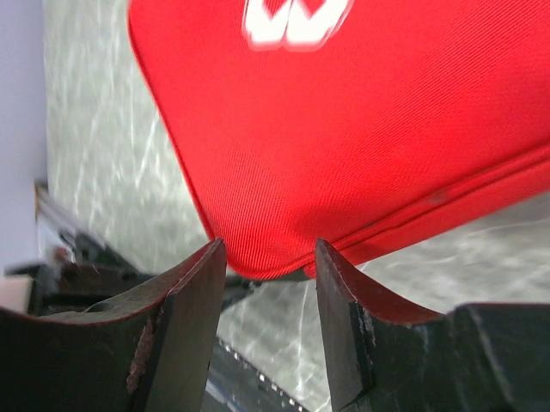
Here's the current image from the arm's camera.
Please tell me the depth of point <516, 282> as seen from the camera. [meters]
The camera is 0.197 meters from point <516, 282>.
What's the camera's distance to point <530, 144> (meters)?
It's 0.116 meters away.
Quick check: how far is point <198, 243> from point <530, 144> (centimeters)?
About 32.2 centimeters, straight-line.
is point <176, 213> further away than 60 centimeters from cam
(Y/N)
N
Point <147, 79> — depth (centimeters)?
22.0 centimeters from the camera.
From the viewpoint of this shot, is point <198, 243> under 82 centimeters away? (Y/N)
Y
